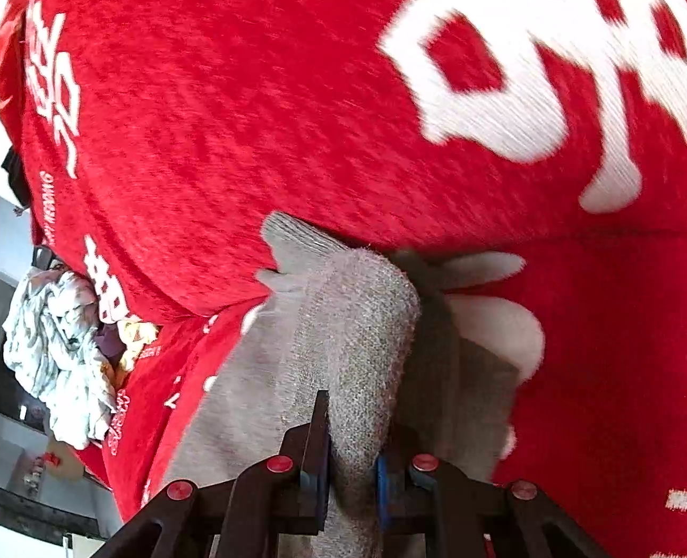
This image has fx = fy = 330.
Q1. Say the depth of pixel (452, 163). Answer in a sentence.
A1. The range from the camera to pixel (452, 163) is 12.5cm.

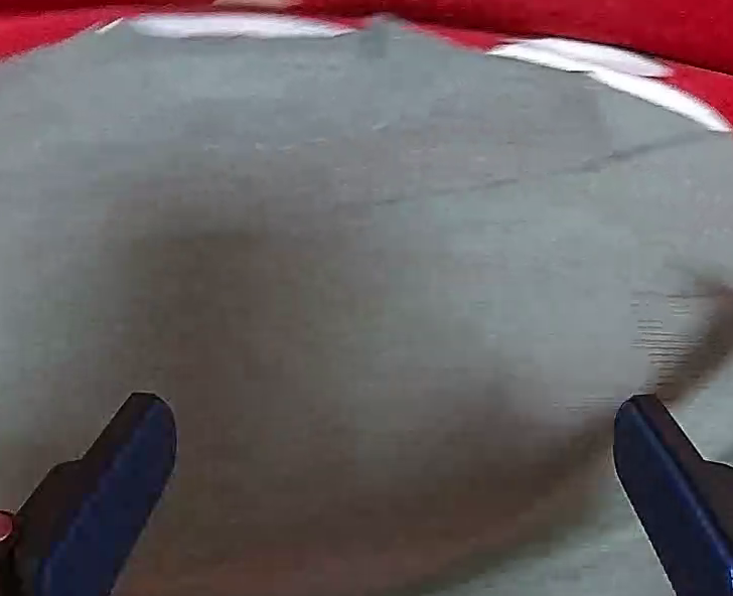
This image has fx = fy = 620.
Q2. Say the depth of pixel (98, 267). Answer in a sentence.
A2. The range from the camera to pixel (98, 267) is 18.6cm.

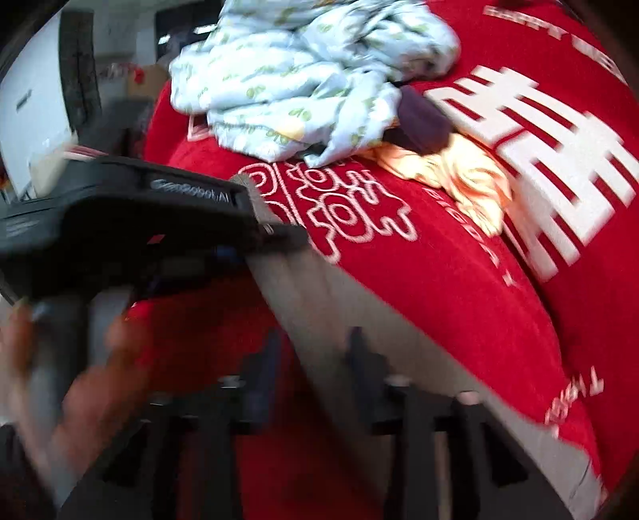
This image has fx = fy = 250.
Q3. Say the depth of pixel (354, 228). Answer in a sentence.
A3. The range from the camera to pixel (354, 228) is 23.3cm.

